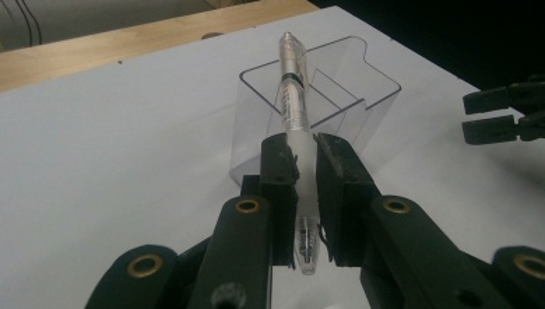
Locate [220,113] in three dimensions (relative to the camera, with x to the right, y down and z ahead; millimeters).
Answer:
(-54, -42, 314)

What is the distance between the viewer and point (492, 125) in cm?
27.1

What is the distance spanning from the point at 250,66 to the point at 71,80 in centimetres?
19.6

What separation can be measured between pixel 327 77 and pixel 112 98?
213mm

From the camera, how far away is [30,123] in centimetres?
26.6

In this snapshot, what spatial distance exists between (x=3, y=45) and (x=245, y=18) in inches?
52.40

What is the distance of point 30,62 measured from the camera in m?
0.344

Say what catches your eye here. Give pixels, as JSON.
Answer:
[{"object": "clear pen", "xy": [292, 92]}]

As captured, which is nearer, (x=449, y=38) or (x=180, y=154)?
(x=180, y=154)

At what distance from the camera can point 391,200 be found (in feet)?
0.246

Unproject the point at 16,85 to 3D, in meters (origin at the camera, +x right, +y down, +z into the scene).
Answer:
(-0.270, -0.072, 0.316)

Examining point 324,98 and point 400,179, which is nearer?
point 324,98

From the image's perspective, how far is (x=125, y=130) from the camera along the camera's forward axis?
278 millimetres

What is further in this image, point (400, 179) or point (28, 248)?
point (400, 179)

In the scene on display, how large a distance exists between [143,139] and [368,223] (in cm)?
24.7

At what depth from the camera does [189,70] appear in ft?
1.158

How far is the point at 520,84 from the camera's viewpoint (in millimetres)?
300

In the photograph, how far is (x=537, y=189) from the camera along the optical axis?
12.57 inches
